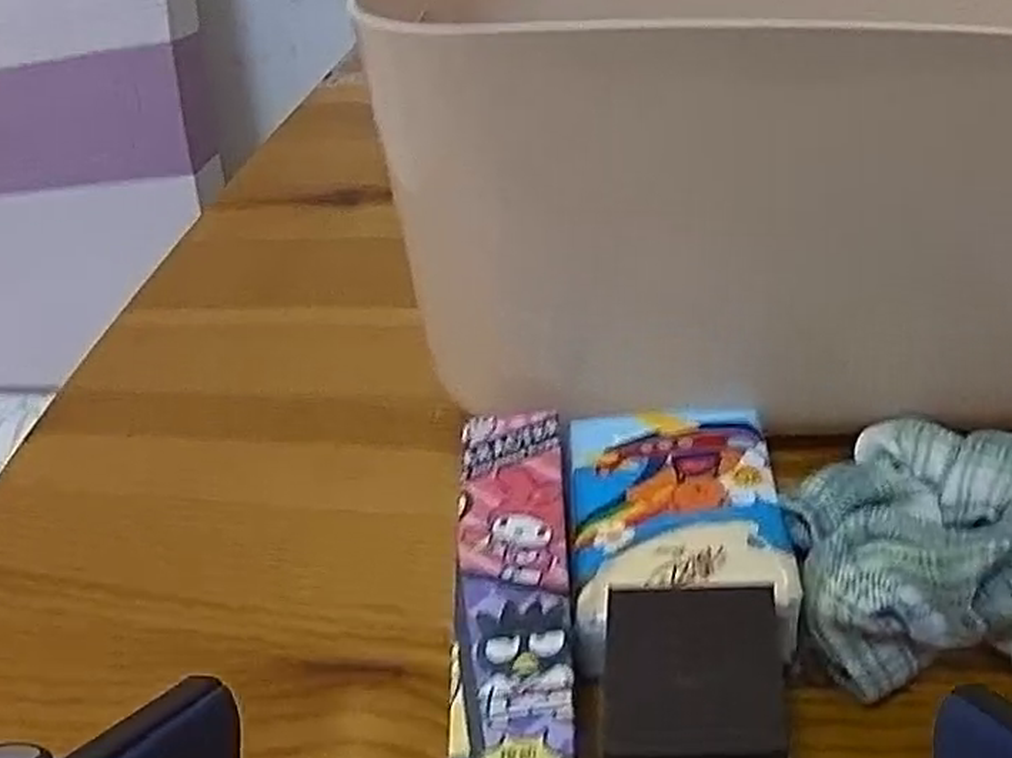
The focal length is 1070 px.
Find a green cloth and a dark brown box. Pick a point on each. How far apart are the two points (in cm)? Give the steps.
Green cloth: pixel (948, 554), depth ≈ 18.4 cm
Dark brown box: pixel (694, 718), depth ≈ 18.0 cm
Offset in the image plane ≈ 5.4 cm
Depth offset = 18.4 - 18.0 = 0.4 cm
Straight-line distance = sqrt(offset in the image plane^2 + depth offset^2) = sqrt(5.4^2 + 0.4^2) = 5.4 cm
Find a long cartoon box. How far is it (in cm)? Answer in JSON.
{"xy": [515, 633], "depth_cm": 20.9}
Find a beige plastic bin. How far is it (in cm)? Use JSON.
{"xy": [891, 147], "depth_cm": 21.4}
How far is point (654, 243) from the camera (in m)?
0.234
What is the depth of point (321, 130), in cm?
48.6
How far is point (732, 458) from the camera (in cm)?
24.7
